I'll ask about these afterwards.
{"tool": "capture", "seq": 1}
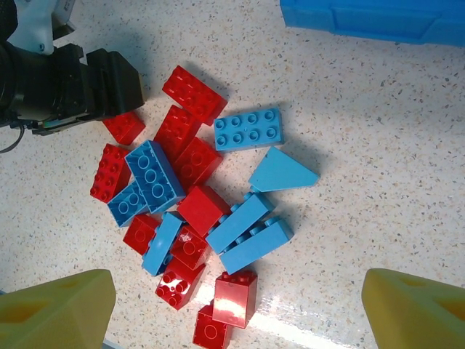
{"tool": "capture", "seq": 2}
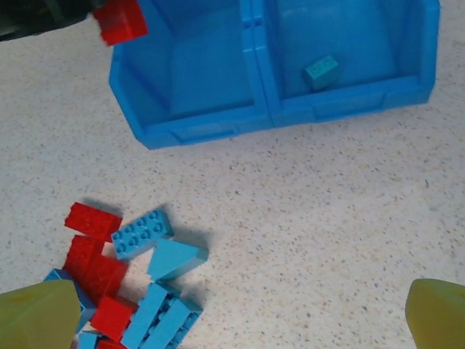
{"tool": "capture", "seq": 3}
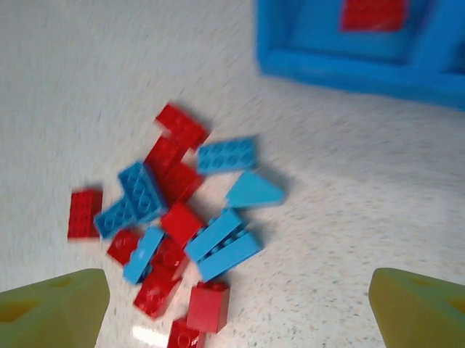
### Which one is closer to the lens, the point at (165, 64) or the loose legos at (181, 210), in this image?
the loose legos at (181, 210)

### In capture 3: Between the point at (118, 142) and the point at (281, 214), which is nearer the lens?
the point at (281, 214)

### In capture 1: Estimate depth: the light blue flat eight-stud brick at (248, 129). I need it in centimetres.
26.7 cm

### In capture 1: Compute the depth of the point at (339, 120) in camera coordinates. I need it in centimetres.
25.8 cm

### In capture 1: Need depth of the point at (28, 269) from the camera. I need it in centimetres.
37.8 cm

